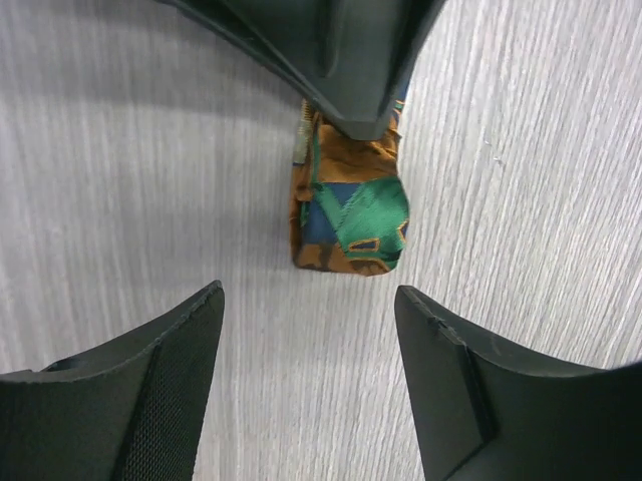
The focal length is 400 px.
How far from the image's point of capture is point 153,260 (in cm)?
16.9

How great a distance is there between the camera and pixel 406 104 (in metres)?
0.155

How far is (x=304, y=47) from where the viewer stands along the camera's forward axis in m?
0.106

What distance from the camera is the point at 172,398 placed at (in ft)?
0.306

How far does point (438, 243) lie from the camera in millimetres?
177

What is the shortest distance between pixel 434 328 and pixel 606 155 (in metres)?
0.131

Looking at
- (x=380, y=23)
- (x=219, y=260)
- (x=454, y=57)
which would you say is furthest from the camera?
(x=219, y=260)

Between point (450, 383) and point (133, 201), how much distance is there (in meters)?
0.136

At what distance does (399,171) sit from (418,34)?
0.072m

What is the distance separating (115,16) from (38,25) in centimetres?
2.7

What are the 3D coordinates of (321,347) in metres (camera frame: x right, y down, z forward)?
(0.000, 0.051, 0.191)

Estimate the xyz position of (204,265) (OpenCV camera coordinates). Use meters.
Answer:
(-0.051, 0.010, 0.172)

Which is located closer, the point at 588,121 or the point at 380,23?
the point at 380,23

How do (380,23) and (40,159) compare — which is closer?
(380,23)

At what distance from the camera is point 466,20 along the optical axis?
0.147 m

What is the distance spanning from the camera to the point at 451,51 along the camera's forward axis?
0.150m

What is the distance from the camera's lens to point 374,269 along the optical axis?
12.4 centimetres

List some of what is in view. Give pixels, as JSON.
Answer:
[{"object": "tie", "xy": [351, 220]}]
